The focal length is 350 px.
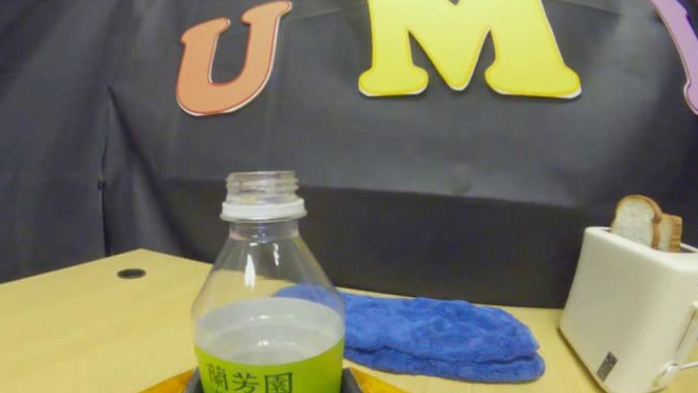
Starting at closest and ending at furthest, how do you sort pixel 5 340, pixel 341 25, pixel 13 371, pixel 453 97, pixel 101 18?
pixel 13 371 → pixel 5 340 → pixel 453 97 → pixel 341 25 → pixel 101 18

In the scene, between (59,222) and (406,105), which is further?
(59,222)

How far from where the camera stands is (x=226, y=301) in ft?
0.330

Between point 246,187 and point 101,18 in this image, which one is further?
point 101,18

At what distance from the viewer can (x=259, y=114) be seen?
618 mm

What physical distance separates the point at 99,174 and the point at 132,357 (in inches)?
35.84

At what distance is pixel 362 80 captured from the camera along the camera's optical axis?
1.784 feet

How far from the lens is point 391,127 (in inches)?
20.45

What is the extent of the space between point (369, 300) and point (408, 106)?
332 millimetres

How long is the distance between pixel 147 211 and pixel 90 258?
1.100 ft

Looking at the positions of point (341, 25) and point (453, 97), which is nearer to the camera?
point (453, 97)

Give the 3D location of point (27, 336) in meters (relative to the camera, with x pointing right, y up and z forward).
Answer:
(-0.359, -0.178, 0.221)

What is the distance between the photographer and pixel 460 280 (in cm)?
48.5

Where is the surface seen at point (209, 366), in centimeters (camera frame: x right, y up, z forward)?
(-4.5, -6.5, 9.3)

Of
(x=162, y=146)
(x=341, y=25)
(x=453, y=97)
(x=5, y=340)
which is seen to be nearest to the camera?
(x=5, y=340)

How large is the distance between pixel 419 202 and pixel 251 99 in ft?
1.289

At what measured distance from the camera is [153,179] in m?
0.748

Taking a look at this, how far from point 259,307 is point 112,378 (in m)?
0.252

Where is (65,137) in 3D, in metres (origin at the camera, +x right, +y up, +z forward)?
(-0.878, 0.245, 0.786)

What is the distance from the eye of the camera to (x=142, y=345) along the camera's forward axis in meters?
0.277

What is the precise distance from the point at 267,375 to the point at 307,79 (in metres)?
0.583

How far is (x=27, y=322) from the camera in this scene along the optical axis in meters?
0.250

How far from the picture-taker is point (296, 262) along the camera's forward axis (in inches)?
4.42
